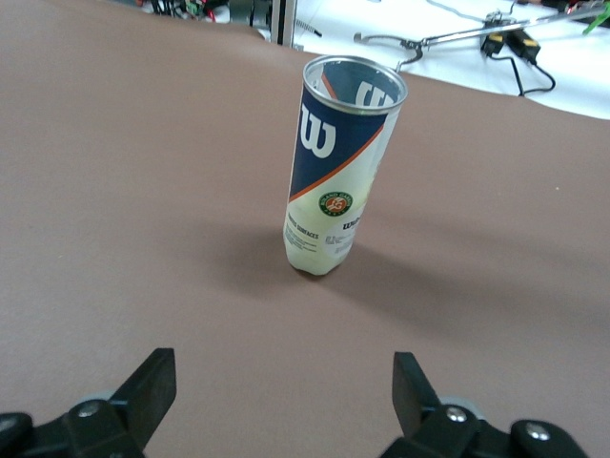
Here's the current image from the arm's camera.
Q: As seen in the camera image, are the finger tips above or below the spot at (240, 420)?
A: above
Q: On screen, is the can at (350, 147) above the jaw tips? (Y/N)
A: Y
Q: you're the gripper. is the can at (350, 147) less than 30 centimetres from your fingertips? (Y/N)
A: Y
